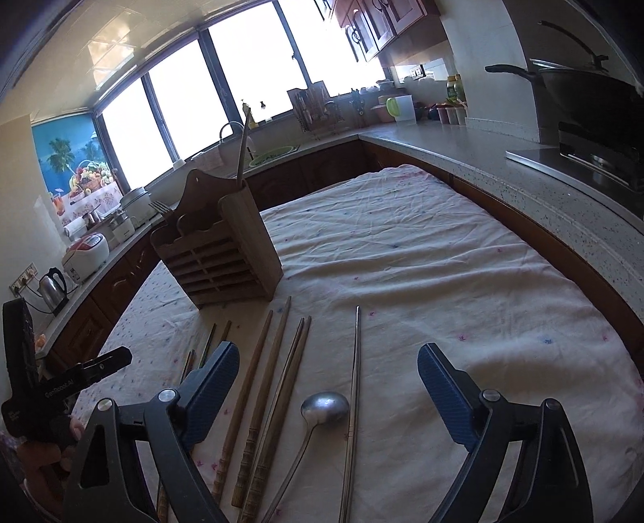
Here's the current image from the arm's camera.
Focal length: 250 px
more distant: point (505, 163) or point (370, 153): point (370, 153)
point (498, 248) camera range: 23.9 cm
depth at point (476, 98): 54.3 cm
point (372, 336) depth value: 21.3 cm
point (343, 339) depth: 22.2 cm
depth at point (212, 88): 145.7 cm
